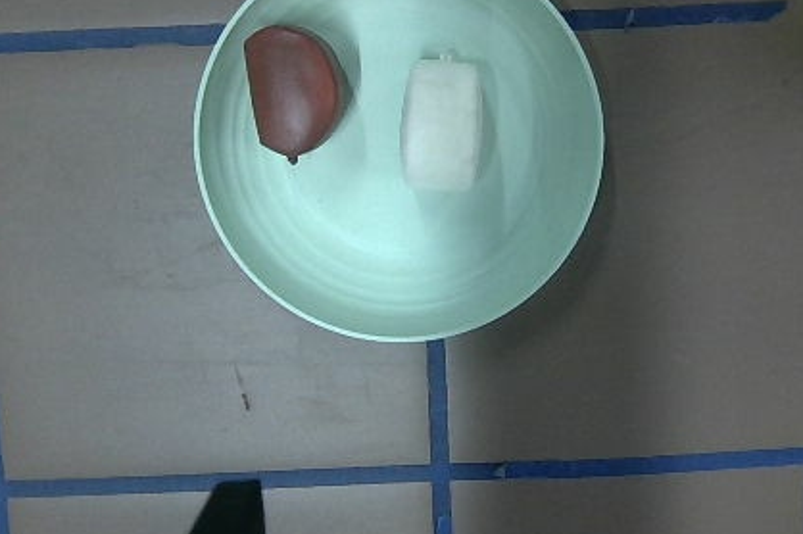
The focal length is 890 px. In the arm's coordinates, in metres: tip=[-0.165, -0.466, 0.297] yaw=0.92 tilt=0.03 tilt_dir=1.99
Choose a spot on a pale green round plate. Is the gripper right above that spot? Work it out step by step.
Pale green round plate: at (381, 260)
Where the gripper would land: (480, 242)
Gap right in the image: about -0.052 m
Gap up in the image: about -0.008 m
Image right, in the arm's axes = (cos(yaw), sin(yaw)) = (cos(0.92), sin(0.92)) = (0.606, 0.796)
Image up, in the arm's axes = (-sin(yaw), cos(yaw)) = (-0.796, 0.606)
Move = gap right * image right + gap up * image up = -0.052 * (0.606, 0.796) + (-0.008) * (-0.796, 0.606) = (-0.025, -0.046) m
New position = tip + move = (-0.165, -0.466) + (-0.025, -0.046) = (-0.190, -0.512) m
Distance to move = sqrt((-0.025)^2 + (-0.046)^2) = 0.052 m
Lined up (within 0.02 m)? 0.052 >= 0.02, so no
